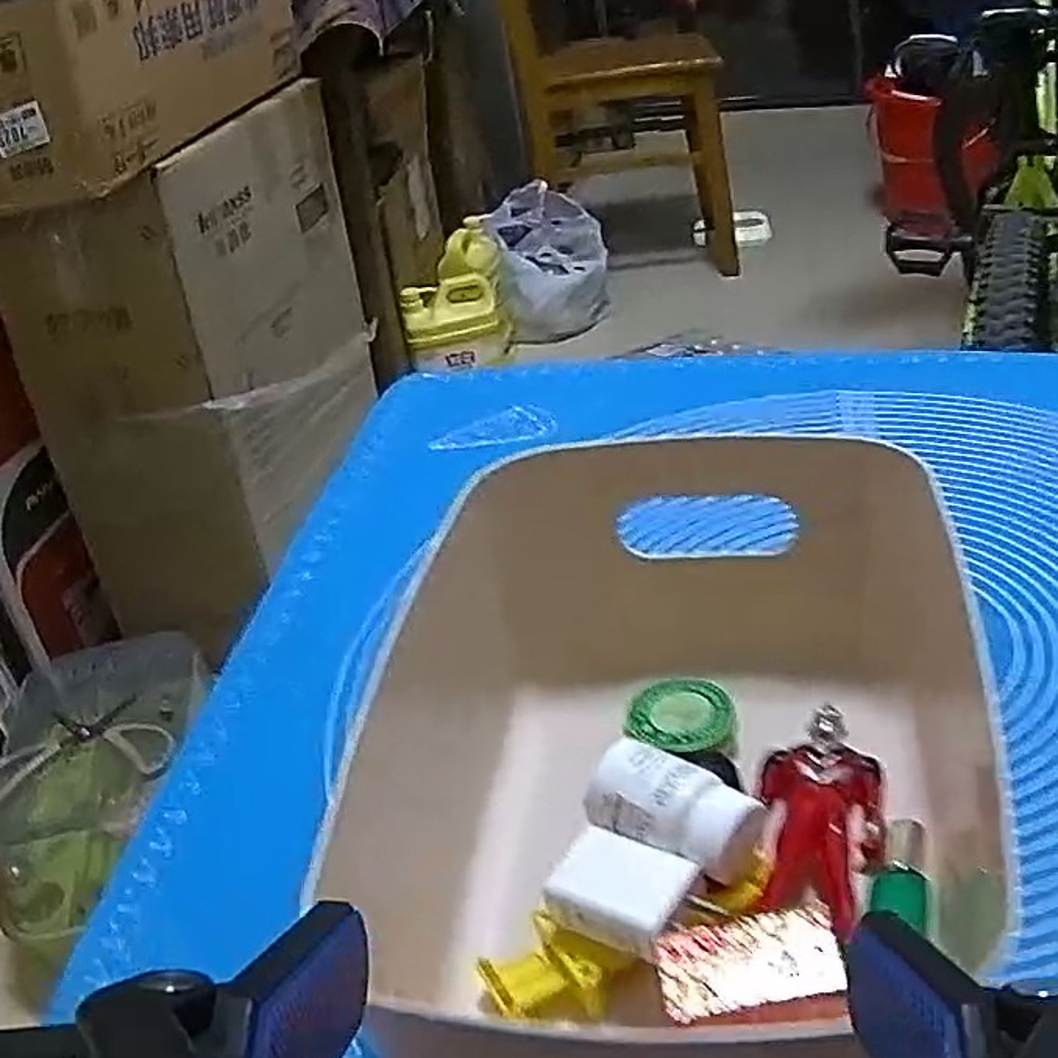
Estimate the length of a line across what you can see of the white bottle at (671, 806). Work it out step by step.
True size ≈ 6.6 cm
Opposite edges: (595, 770), (757, 847)
Size in pixels = sqrt((757 - 595)^2 + (847 - 770)^2) = 179 px
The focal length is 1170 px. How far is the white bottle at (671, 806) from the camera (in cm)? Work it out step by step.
Distance = focal length * true size / size in pixels = 1170 * 6.6 / 179 = 43.1 cm
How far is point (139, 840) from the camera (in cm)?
51.3
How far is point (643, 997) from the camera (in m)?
0.404
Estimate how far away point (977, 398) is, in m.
0.755
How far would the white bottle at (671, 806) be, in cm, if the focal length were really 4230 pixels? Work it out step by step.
Distance = focal length * true size / size in pixels = 4230 * 6.6 / 179 = 156.0 cm
